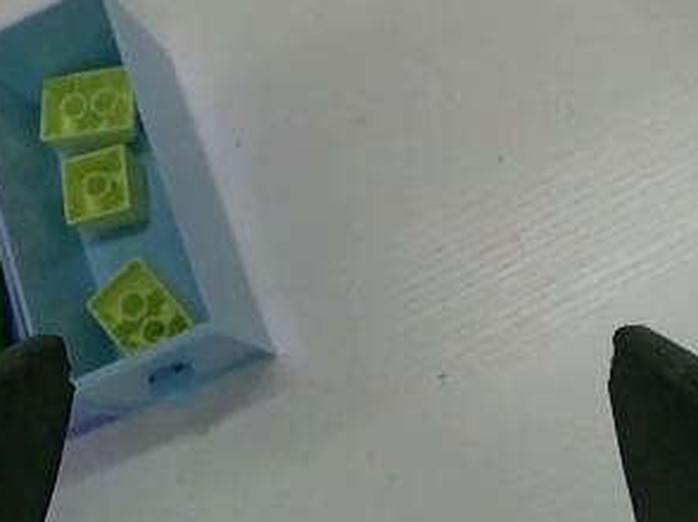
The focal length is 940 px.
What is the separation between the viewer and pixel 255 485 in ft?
1.340

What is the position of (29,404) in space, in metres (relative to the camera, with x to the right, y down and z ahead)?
(-0.045, 0.020, 0.135)

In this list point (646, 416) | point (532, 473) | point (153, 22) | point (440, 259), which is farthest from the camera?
point (153, 22)

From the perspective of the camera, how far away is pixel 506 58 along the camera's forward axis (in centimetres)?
42.5

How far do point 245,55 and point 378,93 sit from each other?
0.234 ft

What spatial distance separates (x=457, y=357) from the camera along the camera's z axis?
1.312ft

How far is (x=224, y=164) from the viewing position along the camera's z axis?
446 mm

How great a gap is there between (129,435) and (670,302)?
9.57 inches

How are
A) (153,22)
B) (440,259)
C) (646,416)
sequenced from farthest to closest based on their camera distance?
(153,22) → (440,259) → (646,416)

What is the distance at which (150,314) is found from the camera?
0.416m

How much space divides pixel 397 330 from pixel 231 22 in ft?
0.581

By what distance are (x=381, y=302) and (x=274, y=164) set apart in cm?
8.4

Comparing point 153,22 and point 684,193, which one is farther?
point 153,22

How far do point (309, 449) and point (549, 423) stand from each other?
10.2 cm

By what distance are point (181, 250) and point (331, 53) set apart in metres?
0.117

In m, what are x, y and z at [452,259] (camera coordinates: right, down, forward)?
(0.045, -0.001, 0.410)

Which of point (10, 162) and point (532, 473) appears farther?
point (10, 162)

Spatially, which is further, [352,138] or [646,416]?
[352,138]

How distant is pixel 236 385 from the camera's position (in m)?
0.421

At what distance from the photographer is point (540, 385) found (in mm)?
389

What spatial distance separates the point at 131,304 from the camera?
1.379 ft

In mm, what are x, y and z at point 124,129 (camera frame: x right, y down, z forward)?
(-103, -61, 433)

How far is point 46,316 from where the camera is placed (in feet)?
1.268
